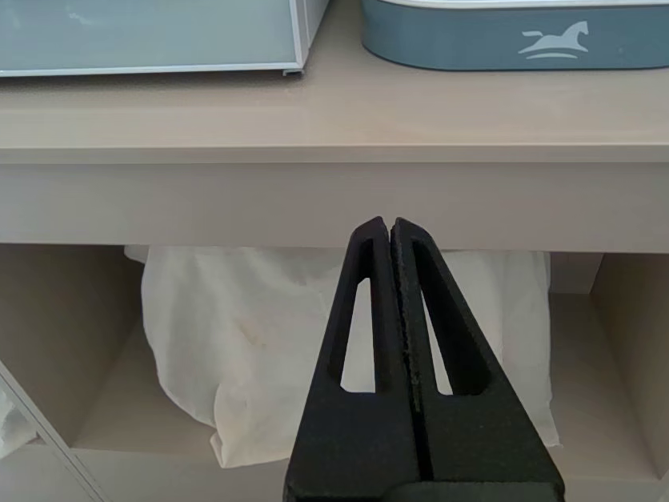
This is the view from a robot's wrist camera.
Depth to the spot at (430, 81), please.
roughly 45.1 centimeters
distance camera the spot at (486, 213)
roughly 40.5 centimeters
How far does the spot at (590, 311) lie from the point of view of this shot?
roughly 85.2 centimeters
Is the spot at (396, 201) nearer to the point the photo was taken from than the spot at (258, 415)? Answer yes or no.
yes
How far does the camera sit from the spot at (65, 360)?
roughly 74.2 centimeters
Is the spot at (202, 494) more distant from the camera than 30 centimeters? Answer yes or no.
yes
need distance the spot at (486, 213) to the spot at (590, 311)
roughly 55.7 centimeters
